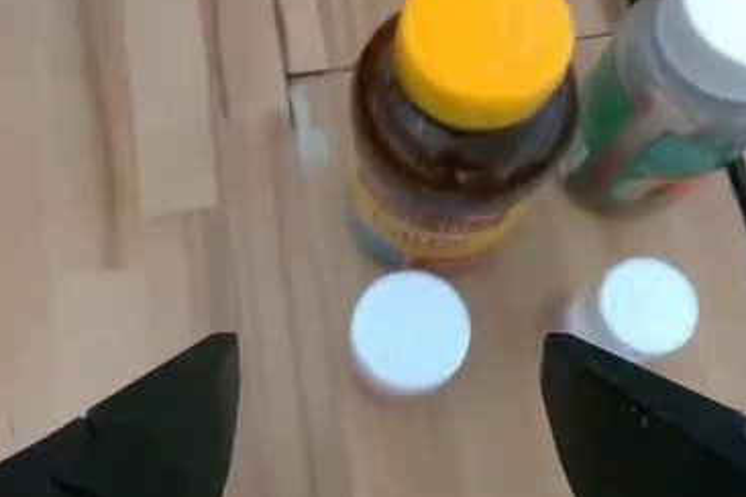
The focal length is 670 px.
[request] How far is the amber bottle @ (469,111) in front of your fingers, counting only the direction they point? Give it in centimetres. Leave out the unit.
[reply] 8.2
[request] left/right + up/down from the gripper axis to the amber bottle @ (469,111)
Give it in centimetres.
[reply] 2.5 to the right / 2.7 up
